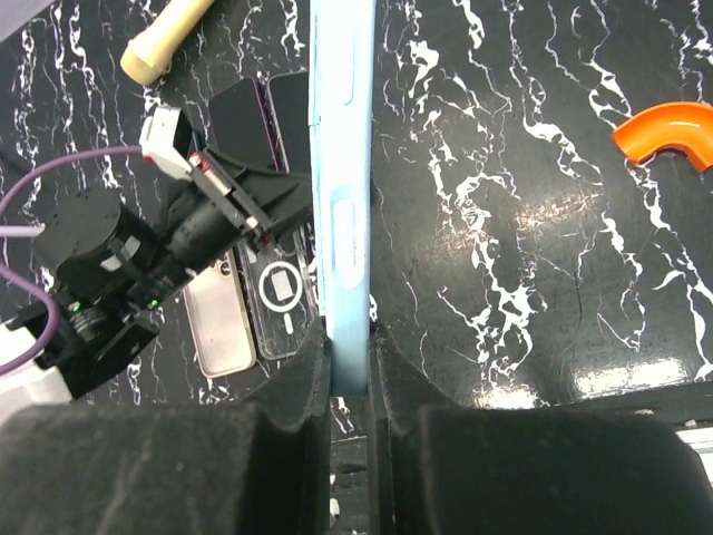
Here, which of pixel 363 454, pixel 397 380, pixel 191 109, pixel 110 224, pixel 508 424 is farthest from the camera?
pixel 191 109

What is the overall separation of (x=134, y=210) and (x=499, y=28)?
1.588 feet

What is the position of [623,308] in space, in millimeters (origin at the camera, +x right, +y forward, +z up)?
(219, 357, -30)

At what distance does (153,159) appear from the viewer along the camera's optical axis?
398 mm

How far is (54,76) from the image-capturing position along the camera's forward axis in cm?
65.4

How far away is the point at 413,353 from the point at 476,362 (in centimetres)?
5.9

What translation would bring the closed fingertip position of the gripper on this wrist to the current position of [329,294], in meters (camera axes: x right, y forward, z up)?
(-0.006, -0.035, 0.014)

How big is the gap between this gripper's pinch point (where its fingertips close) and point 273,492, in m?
0.097

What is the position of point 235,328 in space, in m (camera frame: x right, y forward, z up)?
(-0.139, 0.501, -0.064)

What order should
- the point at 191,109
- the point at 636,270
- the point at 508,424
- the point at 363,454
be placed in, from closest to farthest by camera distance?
the point at 508,424
the point at 636,270
the point at 363,454
the point at 191,109

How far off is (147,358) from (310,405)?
0.551 m

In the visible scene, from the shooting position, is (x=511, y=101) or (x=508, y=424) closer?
(x=508, y=424)

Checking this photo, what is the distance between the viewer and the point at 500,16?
0.404 metres

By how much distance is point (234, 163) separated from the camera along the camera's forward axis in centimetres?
39.3

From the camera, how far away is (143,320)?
14.64 inches

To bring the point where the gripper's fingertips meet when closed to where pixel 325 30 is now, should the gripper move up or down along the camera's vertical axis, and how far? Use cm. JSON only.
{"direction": "up", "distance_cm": 7.3}

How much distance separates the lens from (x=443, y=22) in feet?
1.392

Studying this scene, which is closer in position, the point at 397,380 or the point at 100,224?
the point at 397,380

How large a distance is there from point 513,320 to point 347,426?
0.648 feet

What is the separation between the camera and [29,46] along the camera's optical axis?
68.0 cm

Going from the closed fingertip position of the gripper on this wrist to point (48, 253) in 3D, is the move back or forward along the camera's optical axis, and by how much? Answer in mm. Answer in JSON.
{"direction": "forward", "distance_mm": 151}

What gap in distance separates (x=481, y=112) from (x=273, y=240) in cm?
22.8

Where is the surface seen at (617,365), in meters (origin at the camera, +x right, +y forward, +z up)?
(0.215, 0.357, -0.077)

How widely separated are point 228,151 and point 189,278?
0.193m

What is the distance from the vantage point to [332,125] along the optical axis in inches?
3.97

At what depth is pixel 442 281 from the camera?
0.415 meters

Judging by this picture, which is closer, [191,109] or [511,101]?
[511,101]
